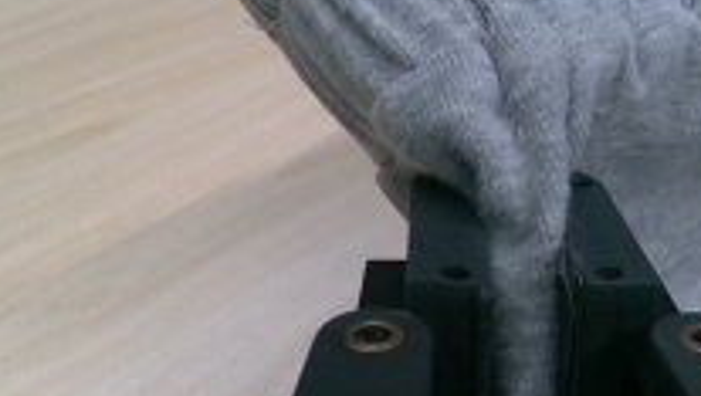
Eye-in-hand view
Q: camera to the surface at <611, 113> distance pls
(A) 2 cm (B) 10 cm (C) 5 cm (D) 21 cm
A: B
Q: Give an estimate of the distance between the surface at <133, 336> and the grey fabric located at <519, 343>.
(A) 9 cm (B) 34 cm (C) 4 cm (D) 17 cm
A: D
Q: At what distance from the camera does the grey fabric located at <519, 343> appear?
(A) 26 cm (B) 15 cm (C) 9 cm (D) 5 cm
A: C
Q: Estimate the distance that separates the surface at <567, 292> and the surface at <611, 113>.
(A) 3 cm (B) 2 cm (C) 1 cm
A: A
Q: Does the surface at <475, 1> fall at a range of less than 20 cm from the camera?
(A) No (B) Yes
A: B
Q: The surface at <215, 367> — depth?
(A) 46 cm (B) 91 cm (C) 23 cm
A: C
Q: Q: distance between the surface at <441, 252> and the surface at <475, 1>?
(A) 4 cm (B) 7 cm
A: A
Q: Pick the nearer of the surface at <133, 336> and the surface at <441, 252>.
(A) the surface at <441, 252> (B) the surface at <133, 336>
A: A
